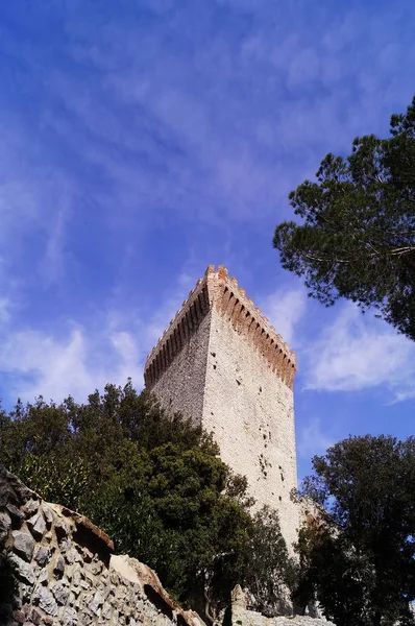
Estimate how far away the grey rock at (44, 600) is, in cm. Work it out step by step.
Edge pixels: (34, 590), (57, 611)
Real size ≈ 30.4 cm
Size in pixels = sqrt((57 - 34)^2 + (611 - 590)^2) = 31 px
Focal length ≈ 530 px
Depth = focal length * real size / size in pixels = 530 * 30.4 / 31 = 519.7 cm
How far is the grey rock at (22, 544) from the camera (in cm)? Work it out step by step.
Edge pixels: (24, 530), (24, 560)
Real size ≈ 27.5 cm
Size in pixels = 560 - 530 = 30 px
Depth = focal length * real size / size in pixels = 530 * 27.5 / 30 = 485.8 cm
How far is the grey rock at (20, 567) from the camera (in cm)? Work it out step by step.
Edge pixels: (11, 552), (33, 584)
Real size ≈ 34.8 cm
Size in pixels = sqrt((33 - 11)^2 + (584 - 552)^2) = 39 px
Depth = focal length * real size / size in pixels = 530 * 34.8 / 39 = 472.9 cm
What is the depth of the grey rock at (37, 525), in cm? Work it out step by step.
Edge pixels: (31, 517), (41, 538)
Real size ≈ 22.9 cm
Size in pixels = sqrt((41 - 31)^2 + (538 - 517)^2) = 23 px
Depth = focal length * real size / size in pixels = 530 * 22.9 / 23 = 527.7 cm
